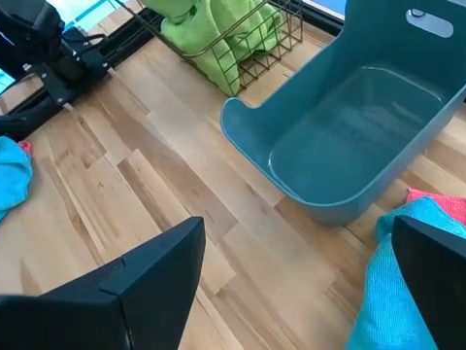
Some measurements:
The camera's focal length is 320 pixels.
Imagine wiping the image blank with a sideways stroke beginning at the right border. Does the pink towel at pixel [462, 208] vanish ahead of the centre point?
Yes.
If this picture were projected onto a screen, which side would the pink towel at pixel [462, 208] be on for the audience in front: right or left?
Right.
